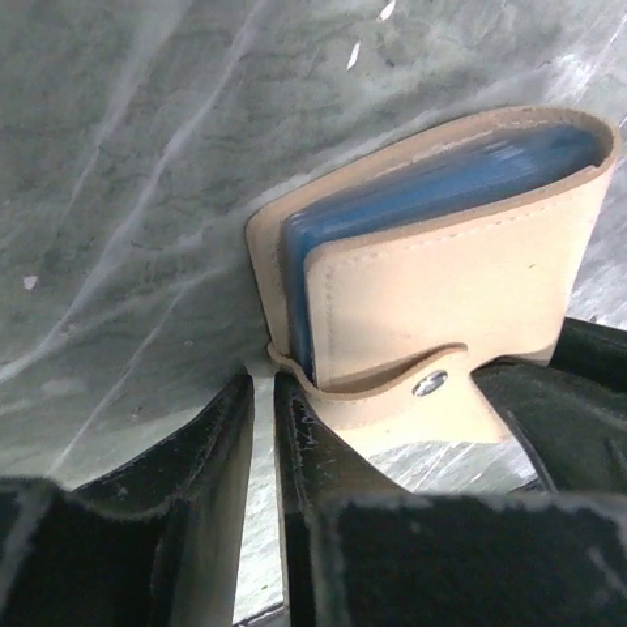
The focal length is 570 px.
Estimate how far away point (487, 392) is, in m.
0.150
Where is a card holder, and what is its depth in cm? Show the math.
Position in the image: (440, 290)
Endpoints: (267, 319), (580, 259)
Apparent size = √((580 − 267)² + (319 − 259)²) = 319 px
Physical size ≈ 6.8 cm
Depth = focal length × physical size / apparent size = 570 × 6.8 / 319 = 12.2 cm
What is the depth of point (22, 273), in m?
0.092
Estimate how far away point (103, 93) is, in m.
0.079
